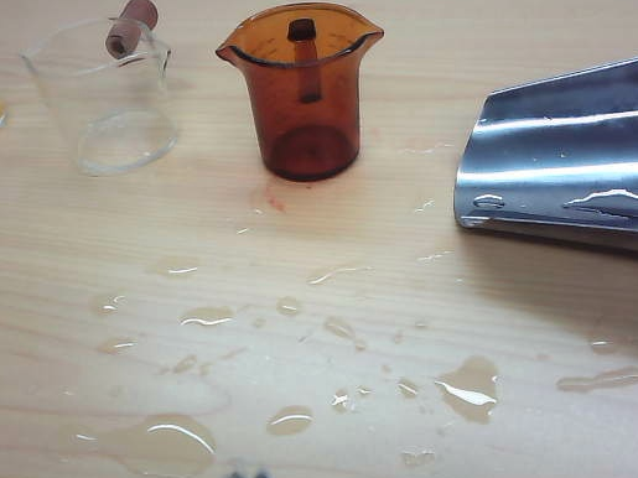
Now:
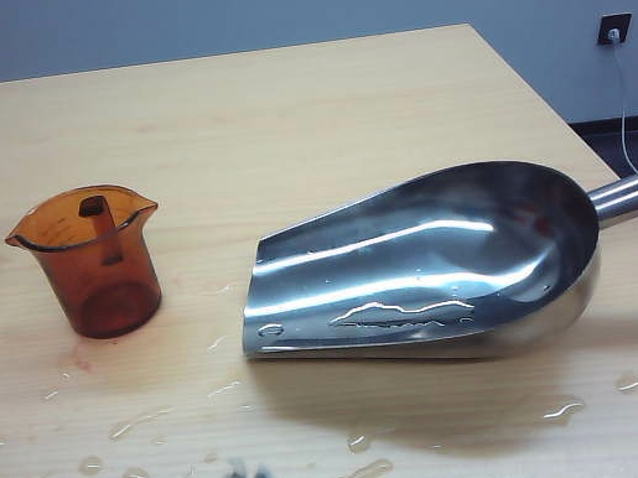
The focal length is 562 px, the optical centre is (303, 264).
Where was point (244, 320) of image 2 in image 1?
[456, 185]
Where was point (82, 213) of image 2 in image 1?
[291, 36]
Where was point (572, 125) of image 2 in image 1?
out of view
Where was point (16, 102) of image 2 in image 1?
out of view
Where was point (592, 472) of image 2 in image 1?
out of view
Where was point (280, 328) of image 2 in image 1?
[501, 201]
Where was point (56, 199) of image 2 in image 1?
[264, 17]
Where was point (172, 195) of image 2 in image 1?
hidden
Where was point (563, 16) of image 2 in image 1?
out of view
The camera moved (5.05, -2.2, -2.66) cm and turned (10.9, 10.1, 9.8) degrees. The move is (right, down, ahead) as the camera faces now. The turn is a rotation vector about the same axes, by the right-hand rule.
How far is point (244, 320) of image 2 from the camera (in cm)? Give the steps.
Same point in image 1: (456, 185)
Lens distortion: small
Without the rotation = (456, 185) rotated by (-10.9, -10.1, -9.8) degrees = (347, 277)
Disparity in x = 347 - 244 = 103 px
Pixels from centre = 347 - 303 = 44 px
Depth = (focal length * move right - pixels from centre * move ahead) / disparity = (562 * 5.05 - 44 * (-2.66)) / 103 = (2838.1 - (-117.04)) / 103 = 2955.14 / 103 = 28.7 cm
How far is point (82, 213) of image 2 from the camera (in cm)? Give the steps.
Same point in image 1: (291, 36)
Lens distortion: small
Without the rotation = (291, 36) rotated by (-10.9, -10.1, -9.8) degrees = (165, 162)
Disparity in x = 165 - 82 = 83 px
Pixels from centre = 165 - 303 = -138 px
Depth = (focal length * move right - pixels from centre * move ahead) / disparity = (562 * 5.05 - (-138) * (-2.66)) / 83 = (2838.1 - 367.08) / 83 = 2471.02 / 83 = 29.8 cm
